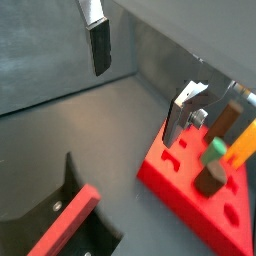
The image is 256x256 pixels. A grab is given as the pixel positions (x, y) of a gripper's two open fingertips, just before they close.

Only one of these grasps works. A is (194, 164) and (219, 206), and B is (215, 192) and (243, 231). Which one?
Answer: A

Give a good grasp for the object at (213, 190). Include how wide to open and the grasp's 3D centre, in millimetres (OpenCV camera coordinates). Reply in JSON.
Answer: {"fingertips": [[196, 167], [220, 200]], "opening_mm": 60, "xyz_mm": [165, 82, 309]}

